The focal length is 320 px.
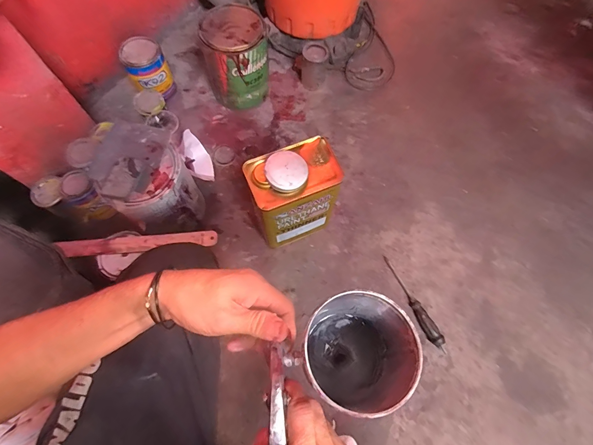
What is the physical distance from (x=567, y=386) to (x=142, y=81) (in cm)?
121.8

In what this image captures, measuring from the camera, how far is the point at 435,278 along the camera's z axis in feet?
2.53

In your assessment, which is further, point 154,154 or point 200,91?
point 200,91

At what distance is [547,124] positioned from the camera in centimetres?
90.1

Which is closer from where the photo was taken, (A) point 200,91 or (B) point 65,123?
(B) point 65,123

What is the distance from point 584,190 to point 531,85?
0.35 m

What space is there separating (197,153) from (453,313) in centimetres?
75.5

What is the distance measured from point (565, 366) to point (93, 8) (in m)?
1.37

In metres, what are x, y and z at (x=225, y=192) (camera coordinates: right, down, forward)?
(-0.188, -0.079, 0.850)

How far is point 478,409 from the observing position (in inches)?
26.35

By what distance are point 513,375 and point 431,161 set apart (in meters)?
0.54

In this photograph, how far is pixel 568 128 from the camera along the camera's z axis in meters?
0.90

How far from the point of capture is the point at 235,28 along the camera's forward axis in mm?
784

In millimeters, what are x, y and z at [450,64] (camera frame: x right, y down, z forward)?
(487, -501, 1020)

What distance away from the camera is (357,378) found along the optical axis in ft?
0.94

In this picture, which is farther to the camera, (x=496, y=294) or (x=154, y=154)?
(x=496, y=294)

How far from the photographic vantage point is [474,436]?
0.65 meters

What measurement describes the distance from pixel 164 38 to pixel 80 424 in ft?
3.37

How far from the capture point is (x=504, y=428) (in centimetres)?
65.6

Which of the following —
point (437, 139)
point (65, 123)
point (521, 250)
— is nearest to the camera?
point (65, 123)

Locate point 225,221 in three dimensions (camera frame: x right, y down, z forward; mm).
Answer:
(-178, -3, 802)

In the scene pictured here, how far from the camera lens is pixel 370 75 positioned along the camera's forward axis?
1.00 m

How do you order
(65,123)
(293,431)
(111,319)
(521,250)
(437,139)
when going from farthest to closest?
(437,139) → (521,250) → (65,123) → (111,319) → (293,431)
